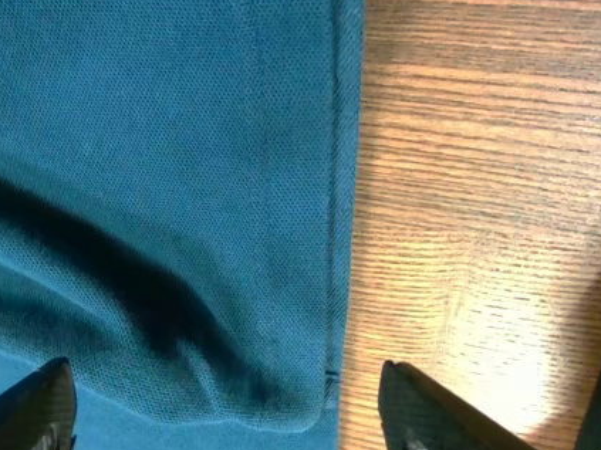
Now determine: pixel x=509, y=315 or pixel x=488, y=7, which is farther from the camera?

pixel x=509, y=315

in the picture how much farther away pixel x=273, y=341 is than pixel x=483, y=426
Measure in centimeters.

8.6 centimeters

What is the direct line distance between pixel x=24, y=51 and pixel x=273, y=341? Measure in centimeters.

11.9 centimeters

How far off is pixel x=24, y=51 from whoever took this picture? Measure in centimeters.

12.3 centimeters

